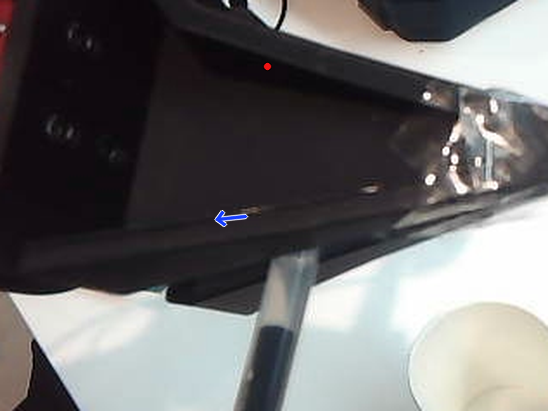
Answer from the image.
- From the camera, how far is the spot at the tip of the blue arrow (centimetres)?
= 12.1
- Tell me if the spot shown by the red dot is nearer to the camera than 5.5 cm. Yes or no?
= no
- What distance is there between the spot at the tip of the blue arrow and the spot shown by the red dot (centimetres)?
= 2.6
